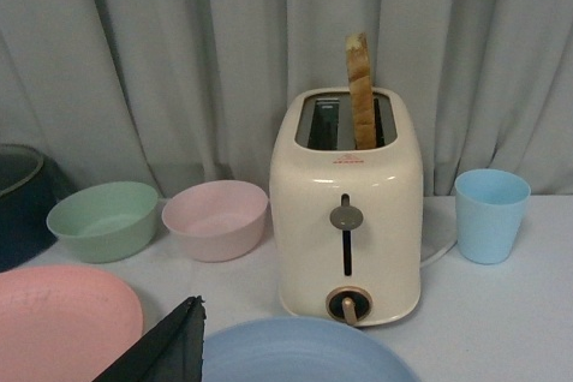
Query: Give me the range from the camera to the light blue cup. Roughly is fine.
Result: The depth at the light blue cup is 475 millimeters.
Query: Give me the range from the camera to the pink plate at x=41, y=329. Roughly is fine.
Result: The depth at the pink plate at x=41, y=329 is 440 millimeters.
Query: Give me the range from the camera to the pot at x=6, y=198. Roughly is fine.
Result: The depth at the pot at x=6, y=198 is 493 millimeters.
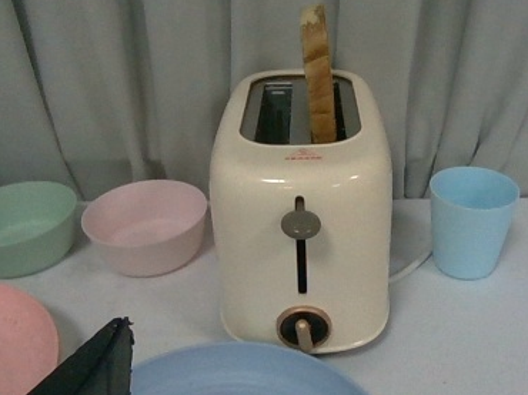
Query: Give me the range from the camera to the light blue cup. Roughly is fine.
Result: The depth at the light blue cup is 477 millimeters.
